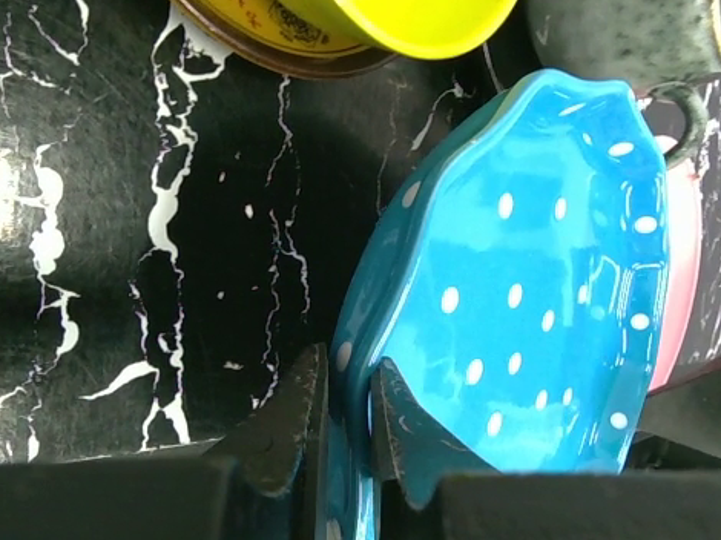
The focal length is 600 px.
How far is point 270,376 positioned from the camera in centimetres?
22.1

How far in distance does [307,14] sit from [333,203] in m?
0.07

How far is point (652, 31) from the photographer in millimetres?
232

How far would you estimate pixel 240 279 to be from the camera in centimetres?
20.6

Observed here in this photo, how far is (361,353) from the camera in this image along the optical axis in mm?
131

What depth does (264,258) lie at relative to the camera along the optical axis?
21.2 centimetres

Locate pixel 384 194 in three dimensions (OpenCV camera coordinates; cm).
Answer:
(1.0, -3.1, 24.7)

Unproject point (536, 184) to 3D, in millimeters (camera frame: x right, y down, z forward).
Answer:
(58, -28, 197)

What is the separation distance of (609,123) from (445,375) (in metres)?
0.10

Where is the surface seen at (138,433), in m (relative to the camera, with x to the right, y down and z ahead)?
(-0.070, 0.052, 0.188)

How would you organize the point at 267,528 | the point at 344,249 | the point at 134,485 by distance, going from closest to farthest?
the point at 134,485 → the point at 267,528 → the point at 344,249

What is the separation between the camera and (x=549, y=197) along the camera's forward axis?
0.676 feet

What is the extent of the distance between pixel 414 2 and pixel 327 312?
115mm

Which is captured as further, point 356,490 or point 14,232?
point 14,232

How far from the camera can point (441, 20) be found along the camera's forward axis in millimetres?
190

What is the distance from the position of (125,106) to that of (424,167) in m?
0.09

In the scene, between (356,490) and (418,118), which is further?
(418,118)

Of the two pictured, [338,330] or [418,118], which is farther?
[418,118]

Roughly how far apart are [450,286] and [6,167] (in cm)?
12.2

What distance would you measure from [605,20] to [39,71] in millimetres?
205

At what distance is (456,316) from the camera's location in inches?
7.08

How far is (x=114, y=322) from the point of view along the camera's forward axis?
0.583 ft

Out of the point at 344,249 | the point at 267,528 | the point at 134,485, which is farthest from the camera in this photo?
the point at 344,249
